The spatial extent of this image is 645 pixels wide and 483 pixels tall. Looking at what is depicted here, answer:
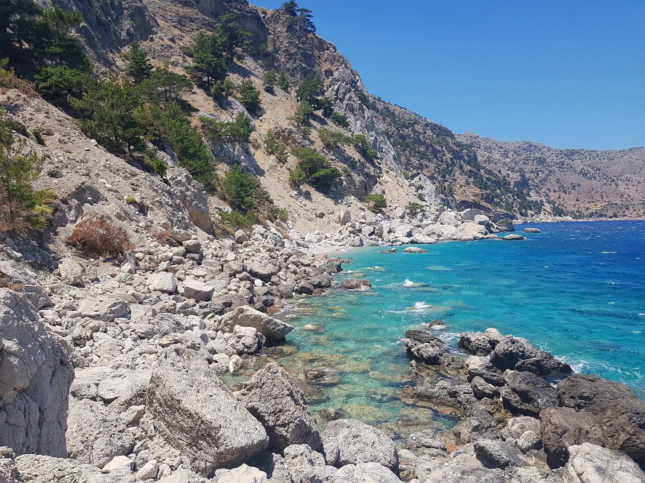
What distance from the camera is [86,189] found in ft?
65.5

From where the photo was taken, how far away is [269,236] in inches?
1556

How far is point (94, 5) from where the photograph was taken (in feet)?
179

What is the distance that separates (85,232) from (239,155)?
3942 cm

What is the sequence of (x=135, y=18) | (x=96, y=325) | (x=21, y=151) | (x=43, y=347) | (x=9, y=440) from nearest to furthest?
(x=9, y=440), (x=43, y=347), (x=96, y=325), (x=21, y=151), (x=135, y=18)

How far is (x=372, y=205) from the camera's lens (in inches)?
2758

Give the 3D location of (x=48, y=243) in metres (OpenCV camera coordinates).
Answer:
(-11.53, 0.09, 15.93)

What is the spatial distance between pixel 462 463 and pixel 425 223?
214ft

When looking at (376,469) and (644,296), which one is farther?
(644,296)

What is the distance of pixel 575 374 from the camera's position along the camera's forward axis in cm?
1311

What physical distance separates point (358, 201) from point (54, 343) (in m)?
64.7

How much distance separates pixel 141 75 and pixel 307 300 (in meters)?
46.0

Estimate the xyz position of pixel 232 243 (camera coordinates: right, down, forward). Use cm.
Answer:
(-704, 14, 2962)

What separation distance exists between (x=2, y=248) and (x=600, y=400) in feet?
64.8

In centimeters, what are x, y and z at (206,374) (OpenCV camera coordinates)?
(-228, 262, 743)

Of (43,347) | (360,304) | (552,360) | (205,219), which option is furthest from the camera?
(205,219)

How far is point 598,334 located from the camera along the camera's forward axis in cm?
1973

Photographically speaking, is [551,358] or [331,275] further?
[331,275]

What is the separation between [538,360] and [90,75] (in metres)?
39.3

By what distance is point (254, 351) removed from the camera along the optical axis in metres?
15.2

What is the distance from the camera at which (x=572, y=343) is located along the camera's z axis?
722 inches

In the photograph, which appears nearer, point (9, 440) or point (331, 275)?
point (9, 440)

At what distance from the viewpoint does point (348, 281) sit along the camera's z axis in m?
29.3
